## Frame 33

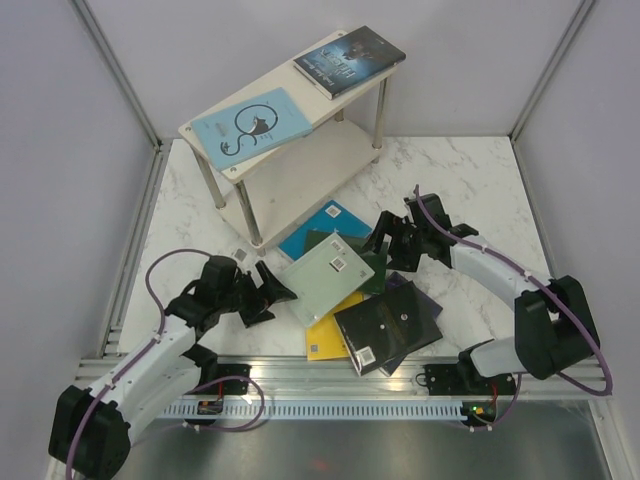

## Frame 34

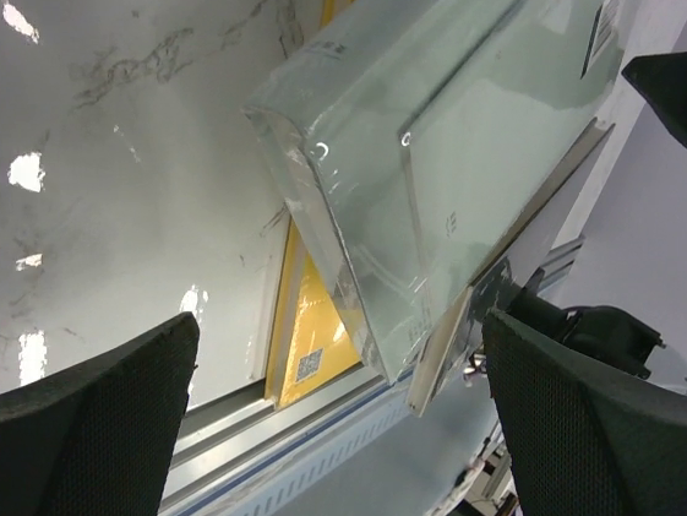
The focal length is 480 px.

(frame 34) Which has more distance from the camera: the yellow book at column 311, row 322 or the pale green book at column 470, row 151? yellow book
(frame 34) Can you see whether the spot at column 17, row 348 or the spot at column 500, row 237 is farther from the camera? spot at column 500, row 237
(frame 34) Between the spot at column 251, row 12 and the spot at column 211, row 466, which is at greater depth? spot at column 211, row 466
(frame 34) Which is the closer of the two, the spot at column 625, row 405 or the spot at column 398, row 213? spot at column 625, row 405
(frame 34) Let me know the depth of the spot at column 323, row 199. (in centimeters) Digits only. 10.6
